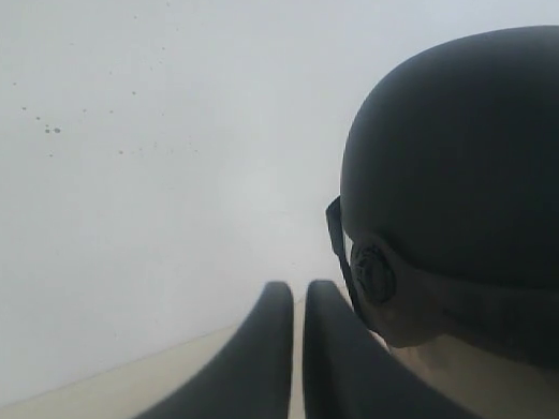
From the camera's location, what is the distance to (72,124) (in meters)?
0.587

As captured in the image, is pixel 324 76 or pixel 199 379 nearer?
pixel 199 379

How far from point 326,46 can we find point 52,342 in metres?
0.499

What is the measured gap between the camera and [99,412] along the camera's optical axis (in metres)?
0.622

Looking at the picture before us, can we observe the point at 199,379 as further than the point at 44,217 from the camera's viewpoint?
No

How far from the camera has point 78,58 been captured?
572 millimetres

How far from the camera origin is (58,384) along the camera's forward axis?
0.672 meters

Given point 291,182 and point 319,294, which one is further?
point 291,182

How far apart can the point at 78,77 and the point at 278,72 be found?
23.3 cm

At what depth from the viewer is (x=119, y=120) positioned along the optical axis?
60.6 cm

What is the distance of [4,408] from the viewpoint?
2.131 ft

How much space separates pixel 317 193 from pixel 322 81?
0.155 meters

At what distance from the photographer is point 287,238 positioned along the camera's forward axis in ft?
2.466

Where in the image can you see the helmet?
(506,175)

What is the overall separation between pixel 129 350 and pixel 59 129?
11.73 inches

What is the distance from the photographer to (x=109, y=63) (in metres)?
0.585

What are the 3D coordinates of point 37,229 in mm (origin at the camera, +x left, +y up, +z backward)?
(269, -22, -603)

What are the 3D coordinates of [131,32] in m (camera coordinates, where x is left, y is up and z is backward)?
(0.161, 0.194, -0.586)
